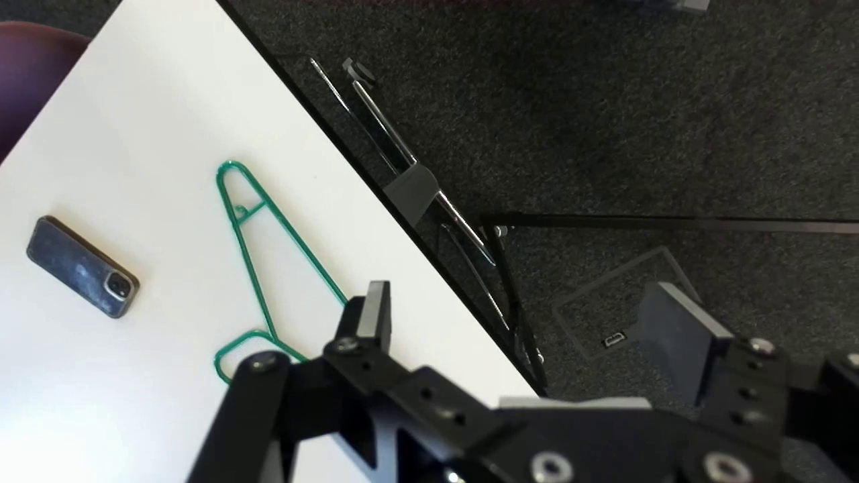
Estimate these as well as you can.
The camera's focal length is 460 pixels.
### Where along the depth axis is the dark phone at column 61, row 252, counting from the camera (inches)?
23.8 inches

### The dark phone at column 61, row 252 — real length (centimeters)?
15.3 centimeters

